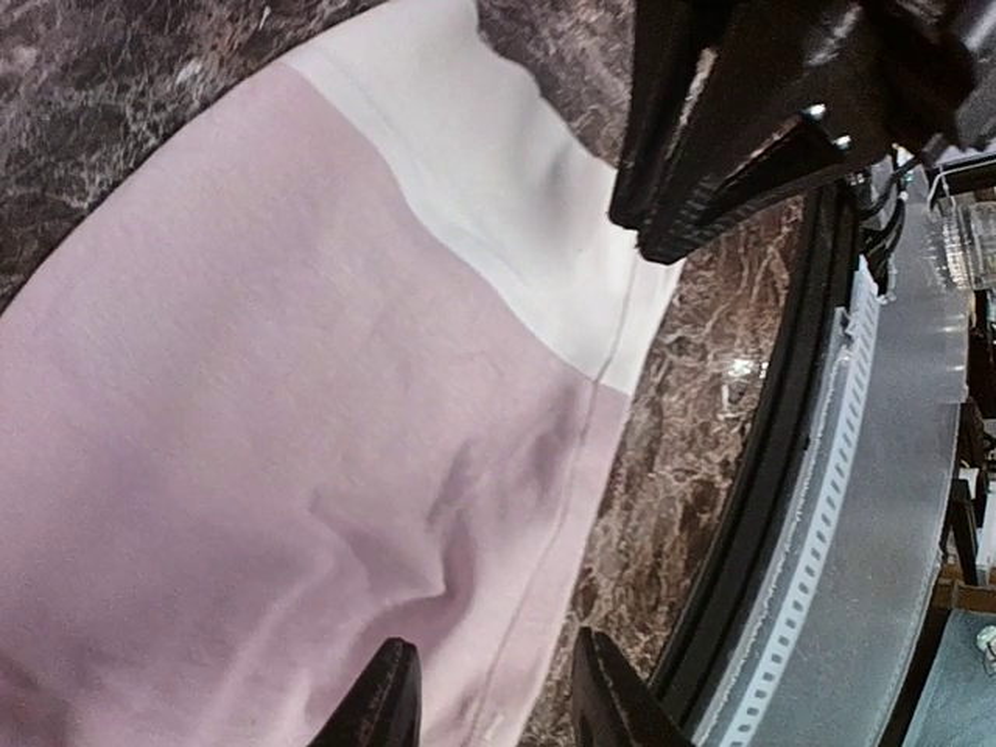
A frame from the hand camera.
**Question:** How far away from the fingertips is the cloth at <319, 377>? Tell me briefly.
**Answer:** Measured at the fingertips, my distance to the cloth at <319, 377> is 8.1 centimetres.

